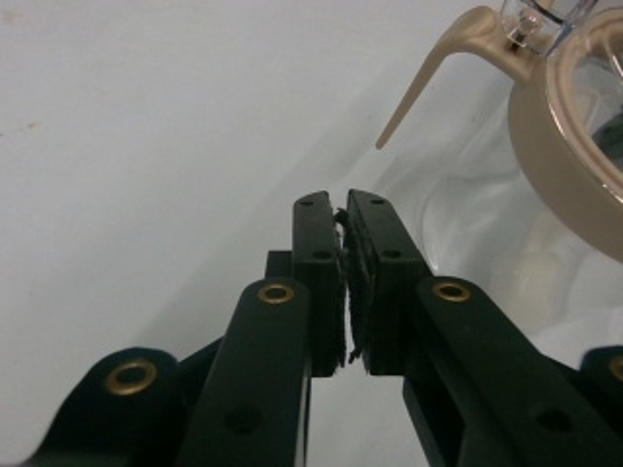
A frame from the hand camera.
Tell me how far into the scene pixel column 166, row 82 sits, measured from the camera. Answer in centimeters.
20.8 cm
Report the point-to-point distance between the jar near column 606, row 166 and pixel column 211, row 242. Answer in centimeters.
13.7 cm
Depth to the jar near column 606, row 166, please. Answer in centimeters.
9.8 cm
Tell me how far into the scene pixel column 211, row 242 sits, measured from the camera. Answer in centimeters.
17.6 cm
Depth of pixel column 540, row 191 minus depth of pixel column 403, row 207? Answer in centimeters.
-8.9 cm
